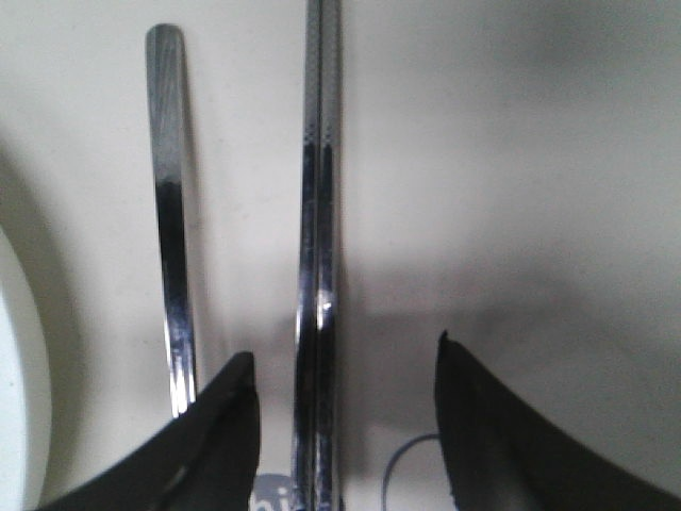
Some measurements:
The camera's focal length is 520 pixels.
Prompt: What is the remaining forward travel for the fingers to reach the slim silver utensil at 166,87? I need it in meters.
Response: approximately 0.044 m

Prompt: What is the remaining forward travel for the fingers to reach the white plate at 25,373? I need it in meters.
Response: approximately 0.011 m

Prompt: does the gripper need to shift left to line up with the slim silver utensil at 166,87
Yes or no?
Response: yes

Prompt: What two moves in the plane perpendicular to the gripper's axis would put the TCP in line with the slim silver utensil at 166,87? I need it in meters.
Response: 0.048 m left; 0.061 m up

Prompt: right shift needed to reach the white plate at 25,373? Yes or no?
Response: no

